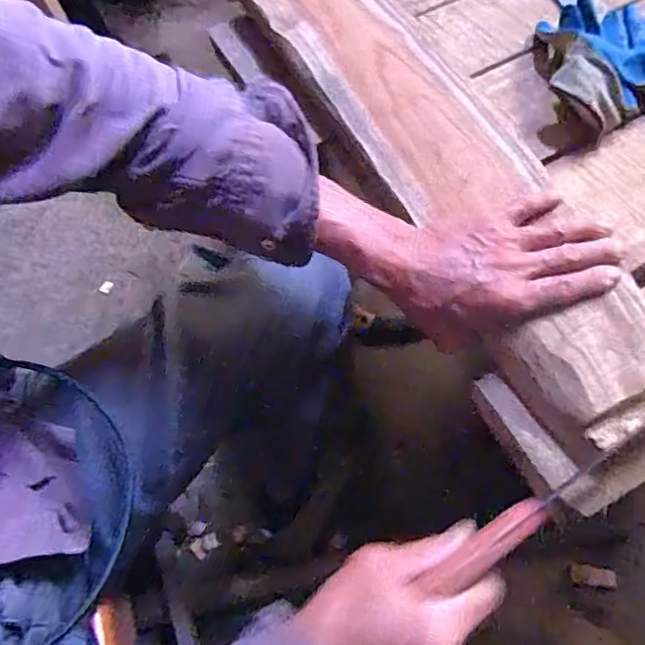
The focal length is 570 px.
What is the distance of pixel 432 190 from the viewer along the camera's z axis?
48.0 cm

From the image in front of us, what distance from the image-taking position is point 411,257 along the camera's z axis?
0.42 m

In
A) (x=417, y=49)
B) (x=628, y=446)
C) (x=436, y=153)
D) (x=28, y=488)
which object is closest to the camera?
(x=628, y=446)

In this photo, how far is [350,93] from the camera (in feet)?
1.80

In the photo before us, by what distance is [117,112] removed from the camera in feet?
1.14

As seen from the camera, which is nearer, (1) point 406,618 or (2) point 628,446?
(1) point 406,618

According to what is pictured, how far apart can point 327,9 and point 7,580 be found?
596 millimetres

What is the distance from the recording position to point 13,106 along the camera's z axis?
30.8 cm

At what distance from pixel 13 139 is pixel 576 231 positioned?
14.76 inches

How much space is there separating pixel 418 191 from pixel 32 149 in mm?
287

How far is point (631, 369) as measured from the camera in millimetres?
383

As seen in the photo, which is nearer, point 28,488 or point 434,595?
point 434,595

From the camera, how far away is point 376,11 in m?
0.61

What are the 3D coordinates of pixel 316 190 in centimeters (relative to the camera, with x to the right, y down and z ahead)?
(-0.4, -9.2, 39.6)

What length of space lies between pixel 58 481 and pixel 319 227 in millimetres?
292

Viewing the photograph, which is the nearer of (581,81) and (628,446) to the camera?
(628,446)

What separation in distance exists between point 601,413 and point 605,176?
0.25m

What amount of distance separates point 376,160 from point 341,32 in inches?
7.23

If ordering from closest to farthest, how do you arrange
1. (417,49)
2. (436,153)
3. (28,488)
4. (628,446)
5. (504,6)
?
1. (628,446)
2. (28,488)
3. (436,153)
4. (417,49)
5. (504,6)

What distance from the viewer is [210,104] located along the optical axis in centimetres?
37.8

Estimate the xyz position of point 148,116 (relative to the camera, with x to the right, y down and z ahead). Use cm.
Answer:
(-10.5, -12.6, 35.7)

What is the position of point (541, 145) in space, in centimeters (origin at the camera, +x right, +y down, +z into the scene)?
(21.6, -17.4, 53.8)

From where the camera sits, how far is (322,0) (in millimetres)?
630
